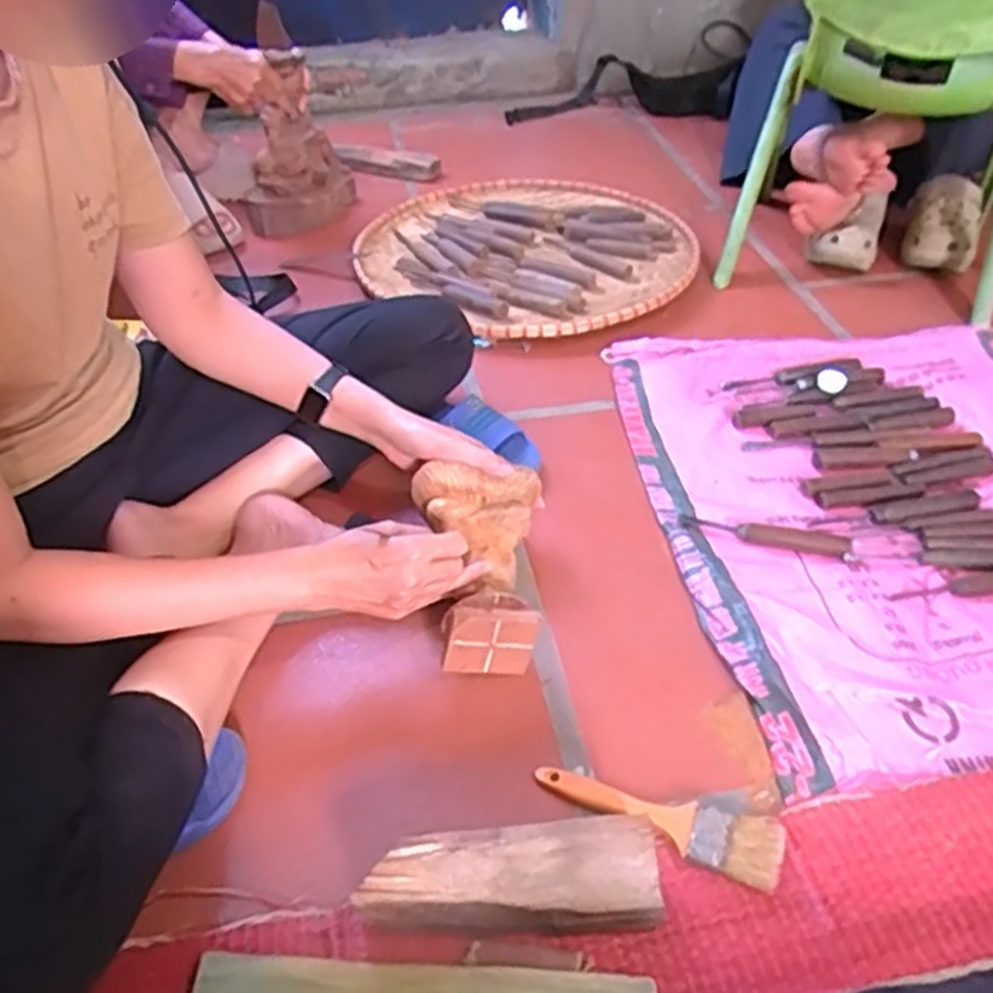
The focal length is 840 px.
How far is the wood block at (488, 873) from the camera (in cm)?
56.3
